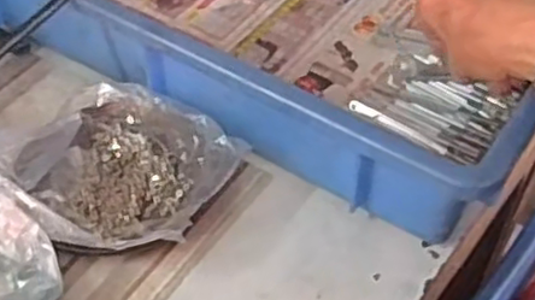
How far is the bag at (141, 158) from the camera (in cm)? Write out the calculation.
Opposite edges: (11, 164), (242, 164)
True size ≈ 13.6 cm
Size in the image = 242 - 11 = 231 px
Focal length ≈ 770 px
Distance from the camera = focal length · true size / size in the image = 770 · 13.6 / 231 = 45.3 cm
